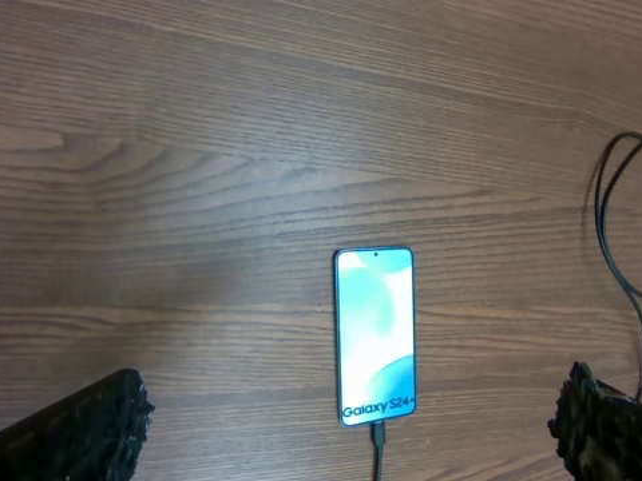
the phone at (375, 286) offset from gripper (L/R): Right 0.015 metres.
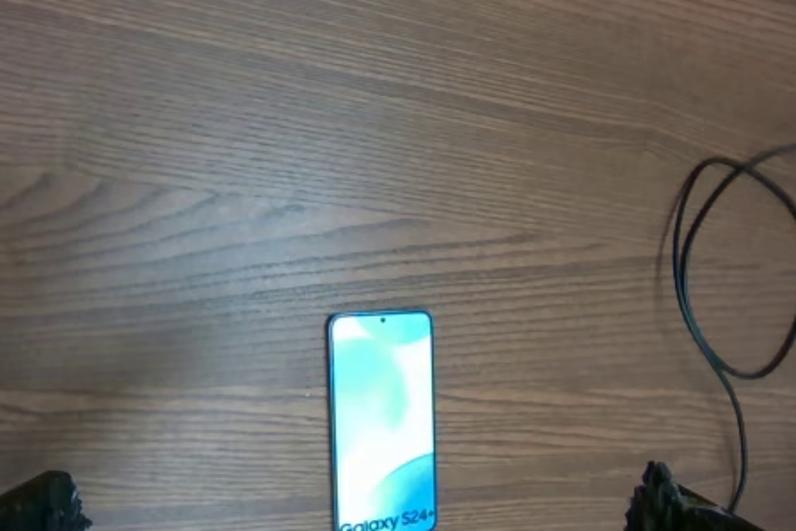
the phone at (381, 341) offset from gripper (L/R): Right 0.012 metres.
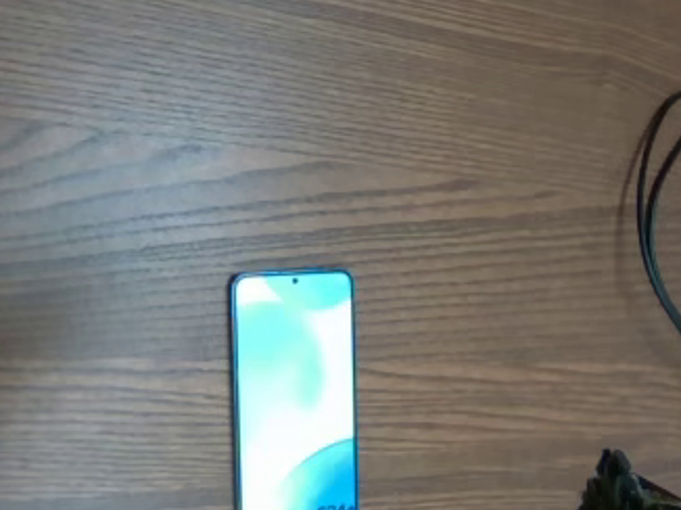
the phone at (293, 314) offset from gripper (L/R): Right 0.015 metres.
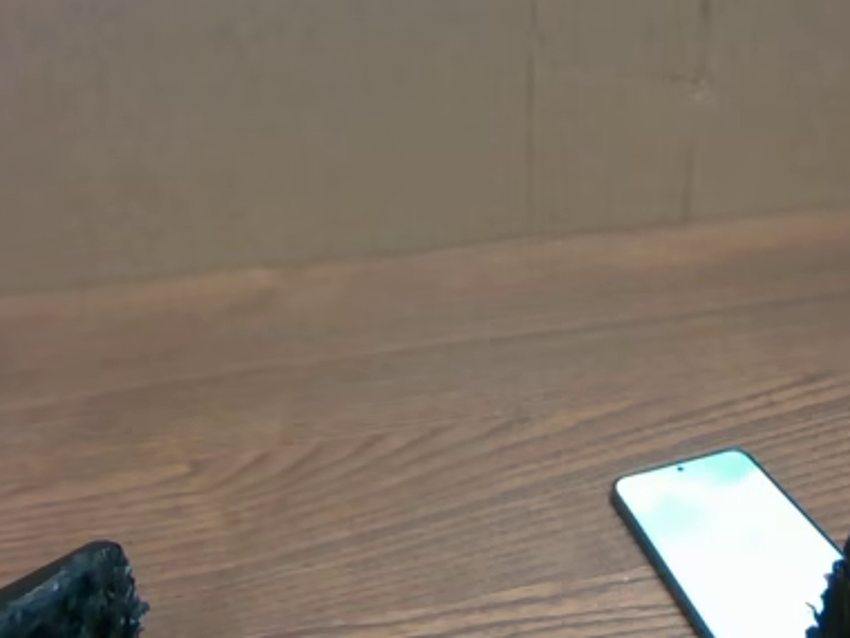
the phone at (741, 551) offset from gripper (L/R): Right 0.109 metres.
